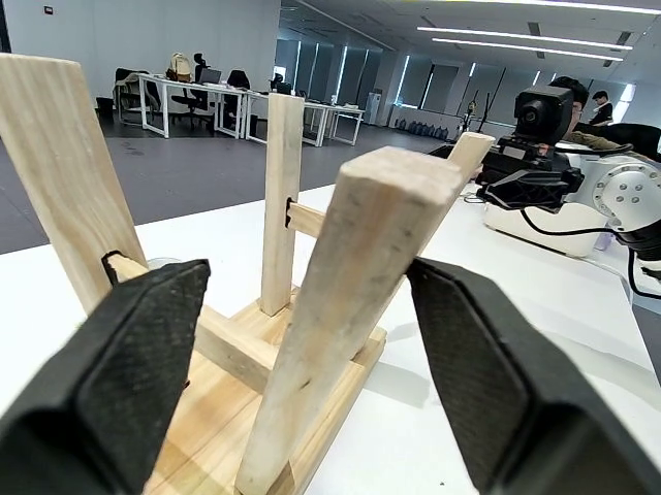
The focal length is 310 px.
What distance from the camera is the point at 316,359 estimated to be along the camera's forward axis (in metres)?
0.118

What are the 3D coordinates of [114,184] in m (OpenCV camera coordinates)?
(-0.114, -0.040, 0.173)

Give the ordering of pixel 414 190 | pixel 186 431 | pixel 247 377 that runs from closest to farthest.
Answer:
pixel 414 190 < pixel 247 377 < pixel 186 431

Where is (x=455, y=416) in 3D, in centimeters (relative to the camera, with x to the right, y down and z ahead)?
(3.2, 3.9, 7.6)

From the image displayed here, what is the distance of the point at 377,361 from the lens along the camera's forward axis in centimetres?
32.1

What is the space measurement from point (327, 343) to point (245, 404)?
0.578 ft

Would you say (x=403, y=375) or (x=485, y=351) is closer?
(x=485, y=351)

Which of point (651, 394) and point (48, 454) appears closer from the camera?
point (48, 454)

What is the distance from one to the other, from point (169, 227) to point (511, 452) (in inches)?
20.88

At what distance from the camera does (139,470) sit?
70 millimetres

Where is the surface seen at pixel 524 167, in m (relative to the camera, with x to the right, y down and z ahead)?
(0.217, -0.095, 0.336)

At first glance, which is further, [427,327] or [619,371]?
[619,371]

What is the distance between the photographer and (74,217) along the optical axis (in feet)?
0.529

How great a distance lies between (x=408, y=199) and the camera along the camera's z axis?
77 millimetres

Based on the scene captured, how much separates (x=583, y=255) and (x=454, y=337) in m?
0.828

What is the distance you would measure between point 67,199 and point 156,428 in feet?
0.448

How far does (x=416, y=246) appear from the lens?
87 mm

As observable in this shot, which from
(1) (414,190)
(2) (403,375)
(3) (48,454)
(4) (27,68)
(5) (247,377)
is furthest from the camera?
(2) (403,375)

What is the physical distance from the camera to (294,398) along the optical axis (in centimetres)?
13.3

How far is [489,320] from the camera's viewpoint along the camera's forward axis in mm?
66

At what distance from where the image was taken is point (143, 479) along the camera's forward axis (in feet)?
0.234

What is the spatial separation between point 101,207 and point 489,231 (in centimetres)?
78.2

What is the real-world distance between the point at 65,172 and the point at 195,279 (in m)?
0.105
